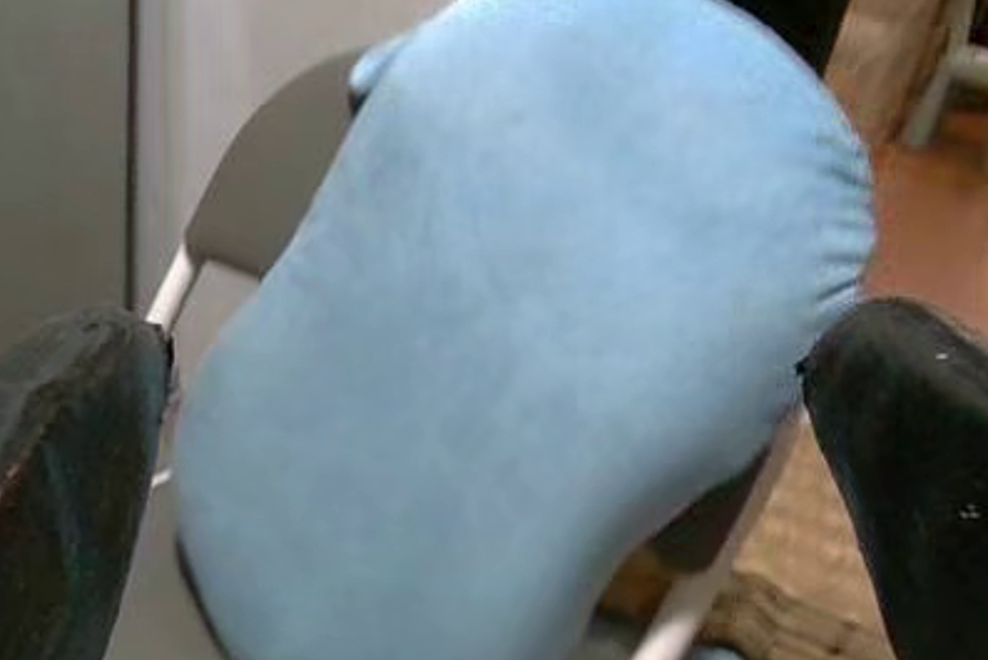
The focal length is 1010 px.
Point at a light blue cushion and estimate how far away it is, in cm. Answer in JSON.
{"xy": [531, 330], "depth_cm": 49.2}
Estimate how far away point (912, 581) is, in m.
0.084
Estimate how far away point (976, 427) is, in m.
0.076
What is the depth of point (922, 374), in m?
0.084
